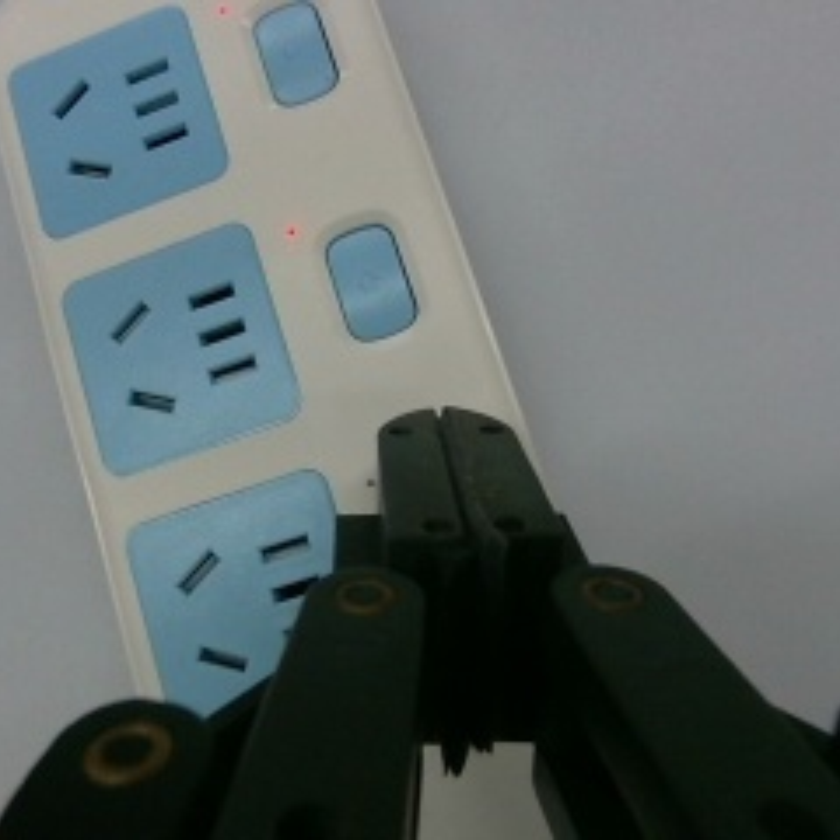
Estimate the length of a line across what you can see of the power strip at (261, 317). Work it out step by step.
True size: about 6.9 cm
Endpoints: (58, 370), (468, 264)
Size in the image = sqrt((468 - 58)^2 + (370 - 264)^2) = 423 px
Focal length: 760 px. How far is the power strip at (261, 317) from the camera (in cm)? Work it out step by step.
Depth = focal length * true size / size in the image = 760 * 6.9 / 423 = 12.4 cm
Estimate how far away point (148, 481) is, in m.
0.12
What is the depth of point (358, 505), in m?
0.12
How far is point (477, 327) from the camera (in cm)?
11.7
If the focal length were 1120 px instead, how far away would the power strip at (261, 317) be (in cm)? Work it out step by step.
Depth = focal length * true size / size in the image = 1120 * 6.9 / 423 = 18.3 cm
